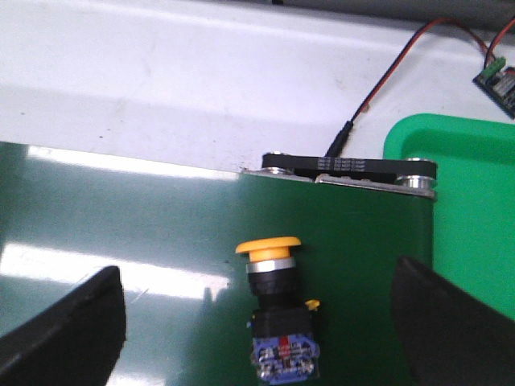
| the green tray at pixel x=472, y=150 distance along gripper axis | 21.6 cm. |
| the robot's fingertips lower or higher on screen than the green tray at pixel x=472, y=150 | Lower. |
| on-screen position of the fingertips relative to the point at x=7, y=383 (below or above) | Above. |
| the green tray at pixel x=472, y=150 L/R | Right. |
